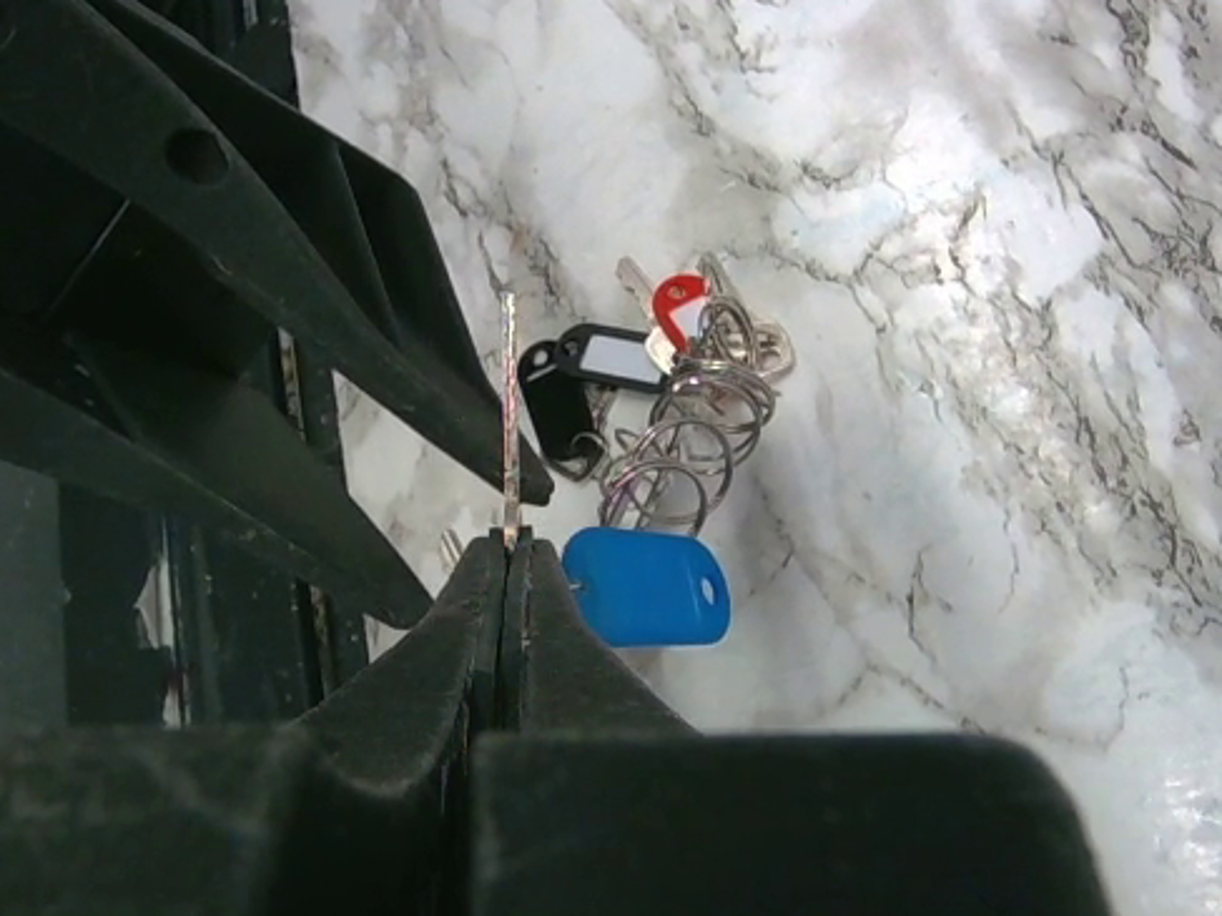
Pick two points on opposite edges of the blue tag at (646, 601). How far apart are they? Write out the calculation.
Physical size ~ 2.2 cm
Edge pixels: (646, 530), (646, 646)
Size in the image = 646 - 530 = 116 px
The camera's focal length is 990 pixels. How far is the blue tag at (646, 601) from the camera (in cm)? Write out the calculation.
Depth = focal length * physical size / size in the image = 990 * 2.2 / 116 = 18.8 cm
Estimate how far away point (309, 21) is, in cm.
45.8
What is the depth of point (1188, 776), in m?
0.25
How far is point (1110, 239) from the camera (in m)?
0.29
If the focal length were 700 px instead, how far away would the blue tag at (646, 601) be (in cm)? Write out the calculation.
Depth = focal length * physical size / size in the image = 700 * 2.2 / 116 = 13.3 cm
